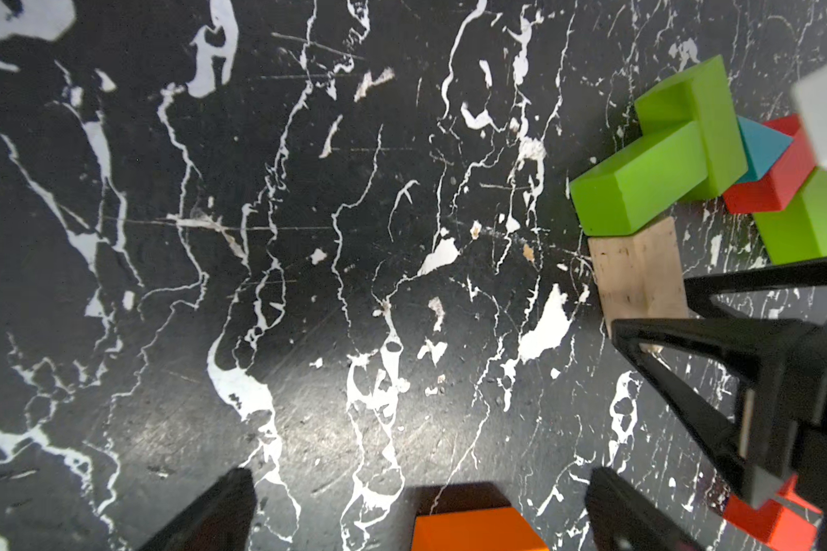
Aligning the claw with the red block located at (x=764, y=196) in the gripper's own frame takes 0.206 m to the right and 0.043 m up.
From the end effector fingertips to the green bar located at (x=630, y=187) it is 0.150 m.
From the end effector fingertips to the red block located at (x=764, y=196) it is 0.256 m.
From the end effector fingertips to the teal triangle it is 0.247 m.
